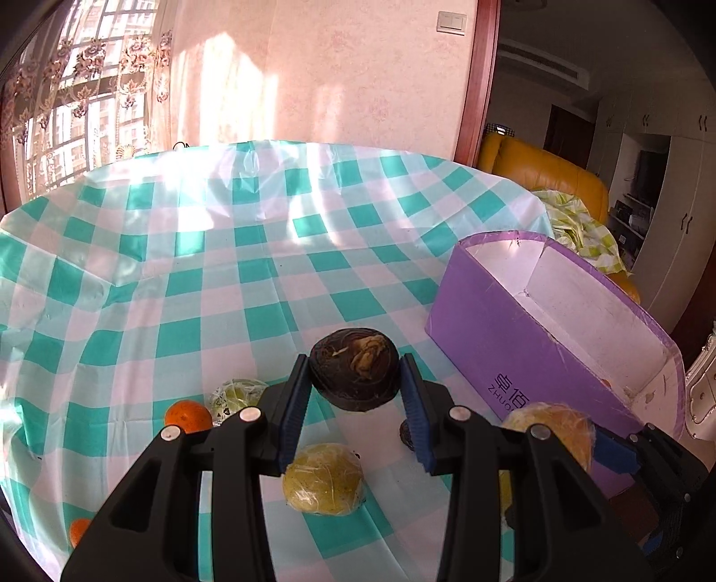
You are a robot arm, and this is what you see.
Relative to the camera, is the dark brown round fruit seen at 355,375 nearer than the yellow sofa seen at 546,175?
yes
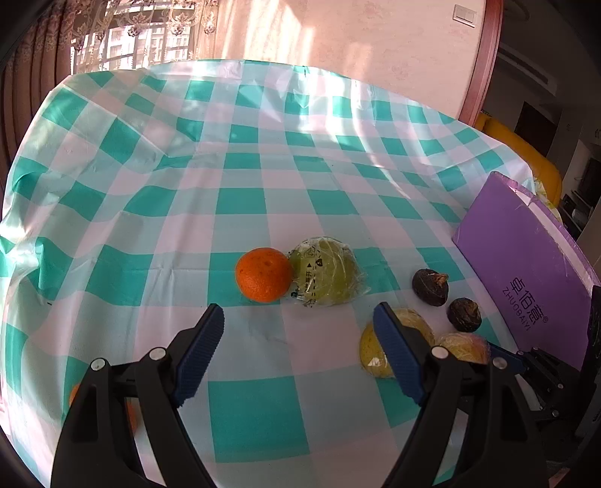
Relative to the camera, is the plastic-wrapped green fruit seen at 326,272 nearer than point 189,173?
yes
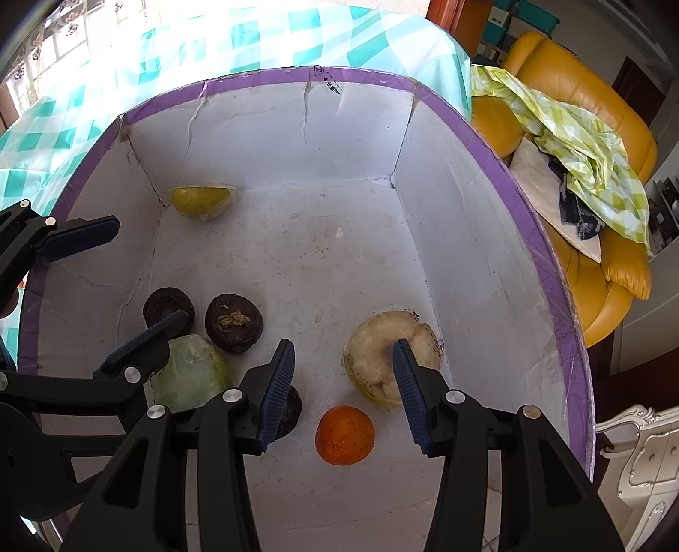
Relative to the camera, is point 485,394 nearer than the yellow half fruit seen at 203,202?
yes
